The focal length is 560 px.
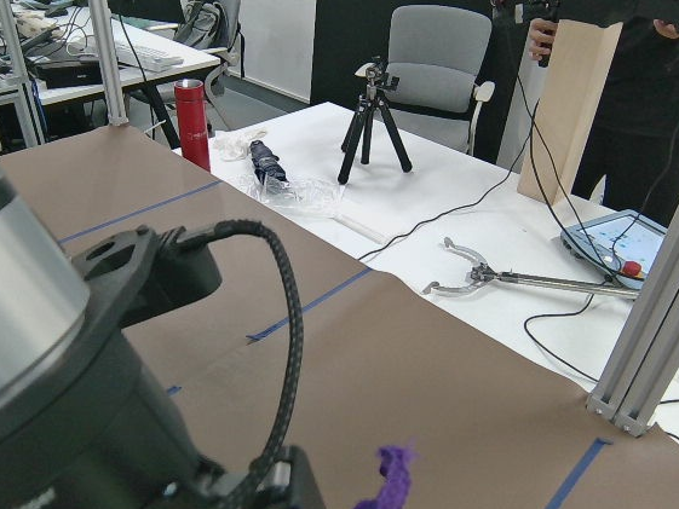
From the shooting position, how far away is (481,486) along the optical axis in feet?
1.962

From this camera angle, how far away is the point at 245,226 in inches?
9.93

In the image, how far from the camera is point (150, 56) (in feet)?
7.035

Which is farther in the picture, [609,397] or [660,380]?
[609,397]

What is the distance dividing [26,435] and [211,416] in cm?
51.3

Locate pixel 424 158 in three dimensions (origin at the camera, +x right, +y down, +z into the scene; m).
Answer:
(0.225, -0.255, 1.494)

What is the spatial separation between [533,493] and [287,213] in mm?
784

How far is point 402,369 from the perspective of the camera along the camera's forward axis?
72.9cm

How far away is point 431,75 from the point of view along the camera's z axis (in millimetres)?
2610

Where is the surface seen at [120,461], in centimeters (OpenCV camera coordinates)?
(-7.3, 6.9, 18.4)

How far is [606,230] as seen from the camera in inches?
46.38

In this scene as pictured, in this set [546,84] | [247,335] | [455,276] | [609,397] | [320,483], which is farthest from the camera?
[546,84]

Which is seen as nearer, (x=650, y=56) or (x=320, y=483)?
(x=320, y=483)

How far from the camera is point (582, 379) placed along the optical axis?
885 mm

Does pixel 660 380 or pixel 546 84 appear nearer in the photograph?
pixel 660 380

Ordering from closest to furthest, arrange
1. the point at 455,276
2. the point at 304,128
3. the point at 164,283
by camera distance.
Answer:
1. the point at 164,283
2. the point at 455,276
3. the point at 304,128

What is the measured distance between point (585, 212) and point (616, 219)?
88 mm

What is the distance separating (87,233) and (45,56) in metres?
1.248

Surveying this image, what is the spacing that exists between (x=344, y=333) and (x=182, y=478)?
581 millimetres

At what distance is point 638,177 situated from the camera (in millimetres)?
1511

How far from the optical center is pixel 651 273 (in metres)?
0.570

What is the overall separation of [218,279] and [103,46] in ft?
3.778

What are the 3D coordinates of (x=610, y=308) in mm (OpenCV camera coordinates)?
(491, 99, 1028)
